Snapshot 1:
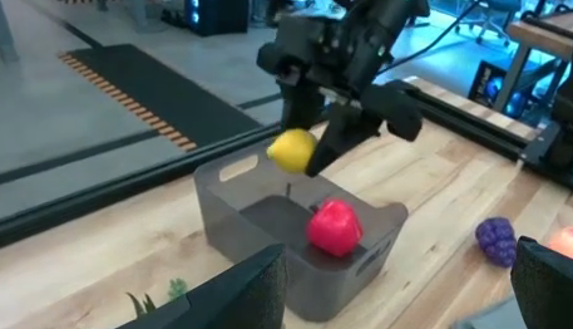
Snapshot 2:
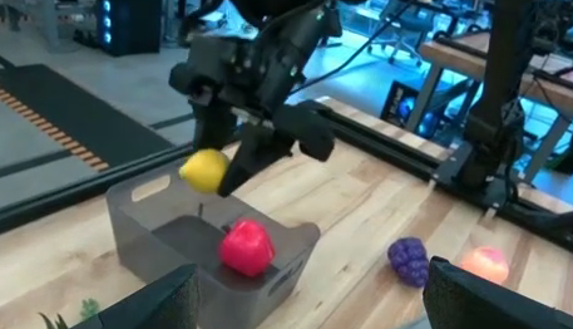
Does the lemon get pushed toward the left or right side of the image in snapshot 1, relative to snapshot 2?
right

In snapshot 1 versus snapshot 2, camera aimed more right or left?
left

